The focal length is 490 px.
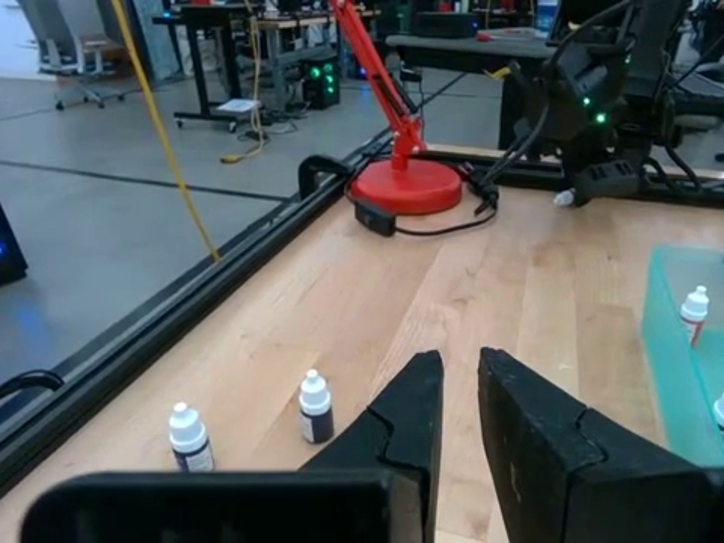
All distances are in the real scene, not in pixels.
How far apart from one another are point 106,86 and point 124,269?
4.30 metres

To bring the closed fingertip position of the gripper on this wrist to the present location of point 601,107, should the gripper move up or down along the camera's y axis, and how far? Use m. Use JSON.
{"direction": "up", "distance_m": 0.186}

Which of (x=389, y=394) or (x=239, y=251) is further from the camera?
(x=239, y=251)

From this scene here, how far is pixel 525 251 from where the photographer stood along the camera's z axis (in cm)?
50.3

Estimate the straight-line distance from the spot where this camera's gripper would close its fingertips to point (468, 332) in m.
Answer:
0.28

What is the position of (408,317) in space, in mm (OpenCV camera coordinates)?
(39, 39, 407)

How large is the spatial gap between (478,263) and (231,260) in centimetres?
23.9

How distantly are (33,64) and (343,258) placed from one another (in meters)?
6.70

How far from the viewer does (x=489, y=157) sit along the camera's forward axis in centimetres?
71.4

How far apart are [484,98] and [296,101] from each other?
1884mm

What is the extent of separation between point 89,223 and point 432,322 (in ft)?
9.19

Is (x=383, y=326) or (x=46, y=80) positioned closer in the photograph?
(x=383, y=326)

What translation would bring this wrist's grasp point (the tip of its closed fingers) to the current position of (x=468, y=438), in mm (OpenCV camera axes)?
(44, 81, 182)

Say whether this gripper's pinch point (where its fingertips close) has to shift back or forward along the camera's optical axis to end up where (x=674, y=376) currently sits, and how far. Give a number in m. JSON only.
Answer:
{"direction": "forward", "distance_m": 0.173}

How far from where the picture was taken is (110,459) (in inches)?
11.28

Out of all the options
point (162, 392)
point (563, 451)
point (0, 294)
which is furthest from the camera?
point (0, 294)

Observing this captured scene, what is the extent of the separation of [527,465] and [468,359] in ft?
0.96

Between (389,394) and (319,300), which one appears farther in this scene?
(319,300)

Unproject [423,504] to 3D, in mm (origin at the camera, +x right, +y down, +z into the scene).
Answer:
(7, 28, 57)

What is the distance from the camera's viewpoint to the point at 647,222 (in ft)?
1.81

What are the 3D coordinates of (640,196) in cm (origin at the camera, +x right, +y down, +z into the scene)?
(37.1, -10.0, 61.6)

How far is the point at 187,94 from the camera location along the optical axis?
17.851ft

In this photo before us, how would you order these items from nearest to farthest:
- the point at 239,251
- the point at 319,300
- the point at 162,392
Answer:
the point at 162,392, the point at 319,300, the point at 239,251

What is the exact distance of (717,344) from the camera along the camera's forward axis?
1.164 feet

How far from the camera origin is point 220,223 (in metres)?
2.67

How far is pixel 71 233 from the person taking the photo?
2.63 metres

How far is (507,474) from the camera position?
0.265ft
